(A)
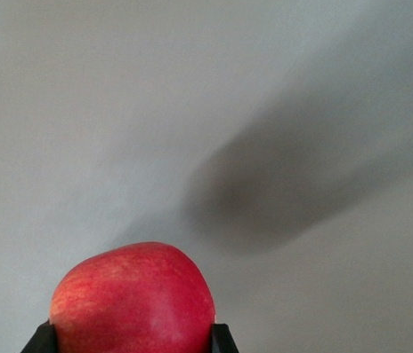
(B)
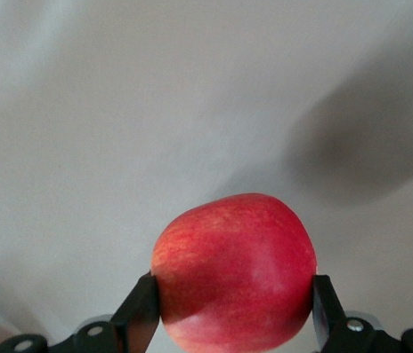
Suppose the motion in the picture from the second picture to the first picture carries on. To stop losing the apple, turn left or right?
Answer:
left
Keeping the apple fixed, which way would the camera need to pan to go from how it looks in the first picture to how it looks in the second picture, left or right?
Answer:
left
